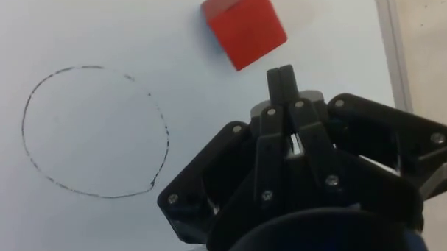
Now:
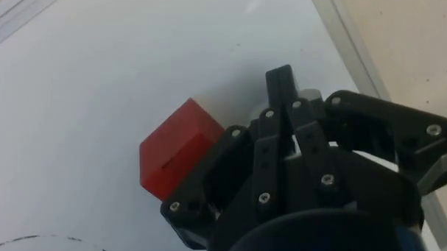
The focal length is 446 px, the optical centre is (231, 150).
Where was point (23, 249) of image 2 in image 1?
[86, 78]
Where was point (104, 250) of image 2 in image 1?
[148, 95]
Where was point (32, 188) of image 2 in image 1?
[107, 24]
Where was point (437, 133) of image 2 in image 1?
moved
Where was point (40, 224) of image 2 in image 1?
[106, 58]
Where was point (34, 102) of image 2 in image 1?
out of view
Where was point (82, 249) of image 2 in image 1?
[131, 89]
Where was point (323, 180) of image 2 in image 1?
moved
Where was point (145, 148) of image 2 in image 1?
[205, 5]
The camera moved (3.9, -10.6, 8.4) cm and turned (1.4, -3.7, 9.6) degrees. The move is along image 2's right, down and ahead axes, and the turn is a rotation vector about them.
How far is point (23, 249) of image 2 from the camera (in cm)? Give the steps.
Match in image 1: (86, 78)
Lens distortion: small
With the camera's turn undone = (86, 78) rotated by (-1.4, 3.7, -9.6) degrees = (109, 113)
Parallax in y = 113 - 249 = -136 px
Pixels from centre = 113 - 150 = -37 px
Depth = (focal length * move down - pixels from centre * move ahead) / parallax = (446 * (-10.6) - (-37) * 8.4) / (-136) = (-4727.6 - (-310.8)) / (-136) = -4416.8 / (-136) = 32.5 cm
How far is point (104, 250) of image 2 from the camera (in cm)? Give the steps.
Match in image 1: (148, 95)
Lens distortion: small
With the camera's turn undone = (148, 95) rotated by (-1.4, 3.7, -9.6) degrees = (171, 119)
Parallax in y = 119 - 250 = -131 px
Pixels from centre = 119 - 150 = -31 px
Depth = (focal length * move down - pixels from centre * move ahead) / parallax = (446 * (-10.6) - (-31) * 8.4) / (-131) = (-4727.6 - (-260.4)) / (-131) = -4467.2 / (-131) = 34.1 cm
